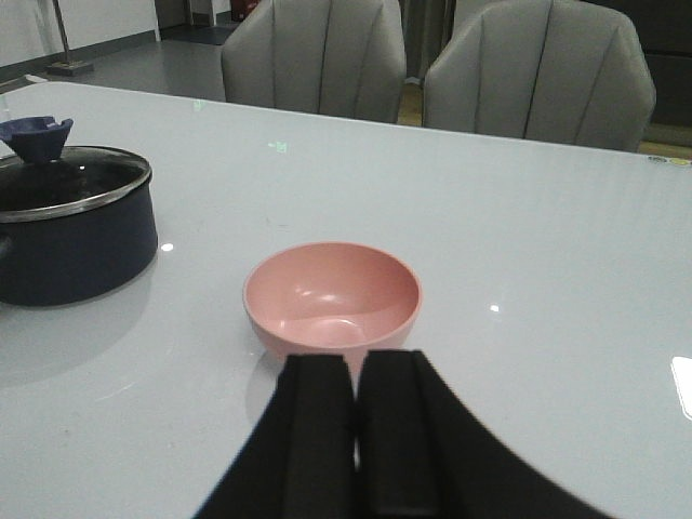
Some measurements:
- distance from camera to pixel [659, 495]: 0.32 meters
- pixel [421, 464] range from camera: 0.09 meters
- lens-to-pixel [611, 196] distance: 0.69 meters
